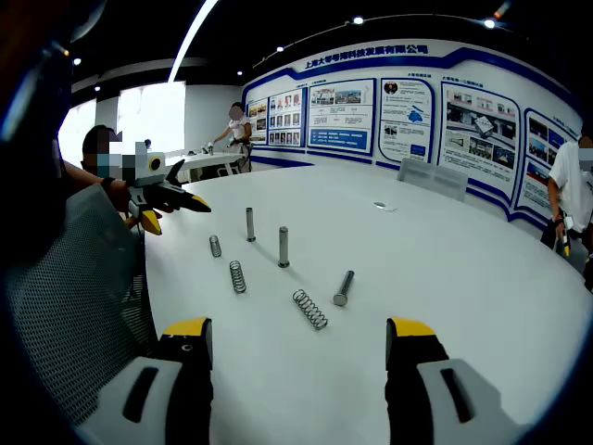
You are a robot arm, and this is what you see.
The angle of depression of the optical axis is 24°.
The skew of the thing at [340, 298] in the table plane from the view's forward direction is 21°.
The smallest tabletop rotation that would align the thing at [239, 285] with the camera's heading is 22°.
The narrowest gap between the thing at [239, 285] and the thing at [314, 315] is 2.3 inches.
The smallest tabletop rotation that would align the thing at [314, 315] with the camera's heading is 27°.
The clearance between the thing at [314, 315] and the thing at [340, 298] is 0.9 inches.
